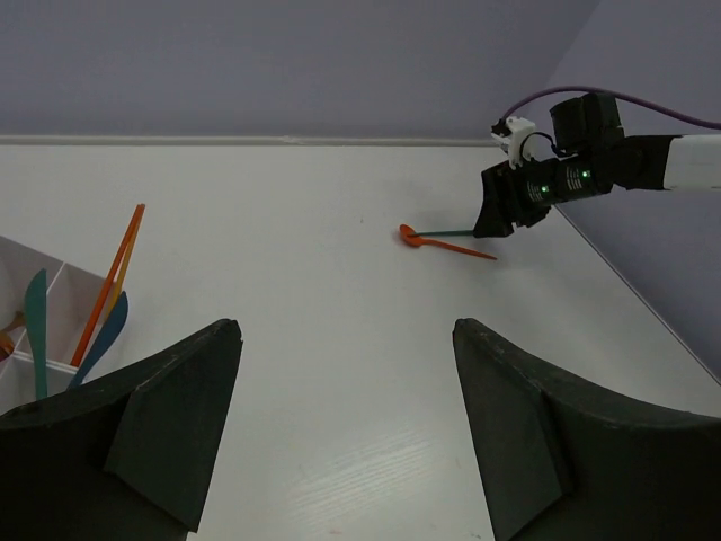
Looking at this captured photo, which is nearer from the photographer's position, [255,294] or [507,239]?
[255,294]

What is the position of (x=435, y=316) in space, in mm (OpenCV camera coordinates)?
(96, 53, 594)

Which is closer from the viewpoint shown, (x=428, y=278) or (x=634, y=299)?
(x=428, y=278)

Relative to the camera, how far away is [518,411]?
8.8 cm

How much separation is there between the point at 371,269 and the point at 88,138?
447 millimetres

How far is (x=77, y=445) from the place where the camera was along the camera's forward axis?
0.216 ft

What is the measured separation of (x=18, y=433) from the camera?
5.5 centimetres

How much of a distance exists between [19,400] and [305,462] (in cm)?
24.0

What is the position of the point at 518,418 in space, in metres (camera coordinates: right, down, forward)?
(0.031, 0.029, 0.088)

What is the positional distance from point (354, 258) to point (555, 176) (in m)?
0.28

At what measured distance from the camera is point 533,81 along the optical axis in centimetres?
93.6

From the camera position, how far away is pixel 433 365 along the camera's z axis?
0.54 metres

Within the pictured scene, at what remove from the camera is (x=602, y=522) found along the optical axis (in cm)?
6.3

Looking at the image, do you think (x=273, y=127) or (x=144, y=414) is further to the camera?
(x=273, y=127)

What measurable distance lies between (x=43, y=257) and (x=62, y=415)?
0.38 metres

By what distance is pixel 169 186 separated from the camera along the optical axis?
60.2cm

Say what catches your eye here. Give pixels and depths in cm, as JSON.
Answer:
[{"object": "orange stick", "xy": [109, 282], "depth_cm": 39.2}]

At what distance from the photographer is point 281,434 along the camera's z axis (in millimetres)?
428
